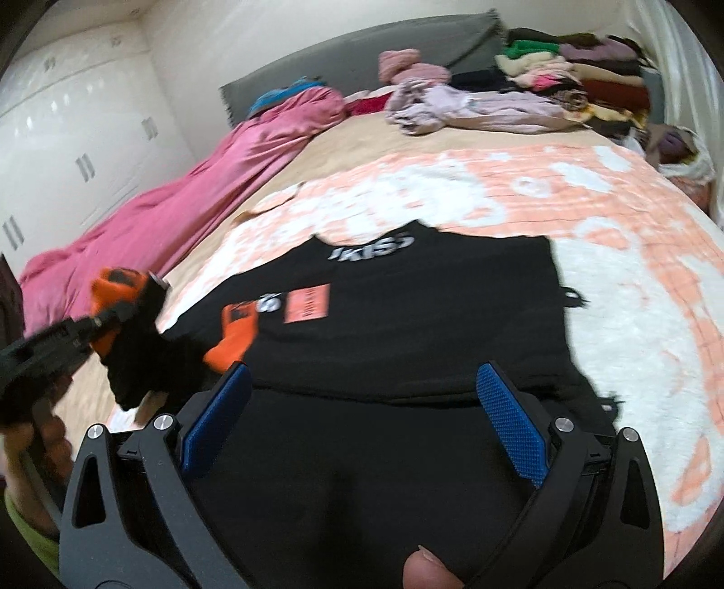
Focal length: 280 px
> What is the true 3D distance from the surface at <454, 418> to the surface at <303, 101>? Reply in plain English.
The surface at <454, 418> and the surface at <303, 101> are 1584 mm apart.
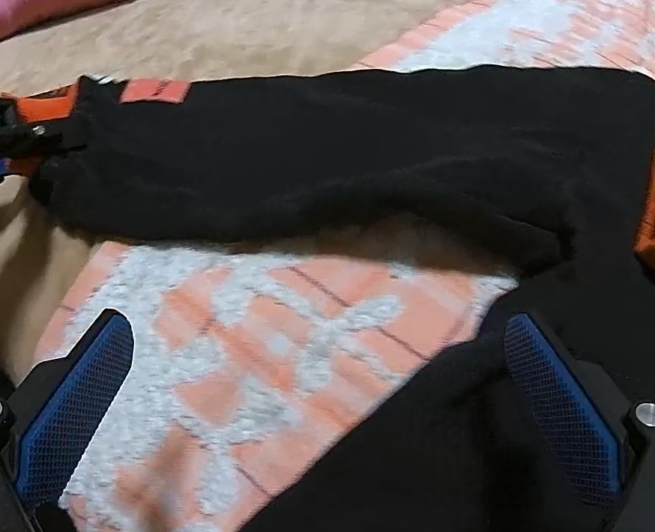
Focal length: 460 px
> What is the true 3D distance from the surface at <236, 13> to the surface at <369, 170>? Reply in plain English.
The surface at <236, 13> and the surface at <369, 170> are 244 mm apart.
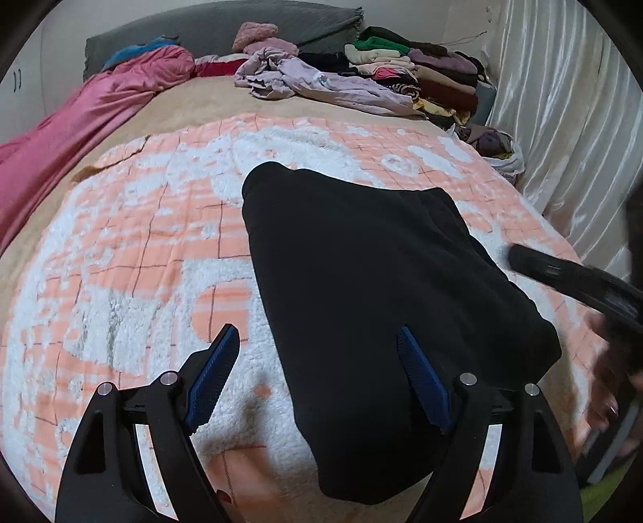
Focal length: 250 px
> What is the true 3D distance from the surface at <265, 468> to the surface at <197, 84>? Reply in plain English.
The surface at <265, 468> and the surface at <197, 84> are 1328 mm apart.
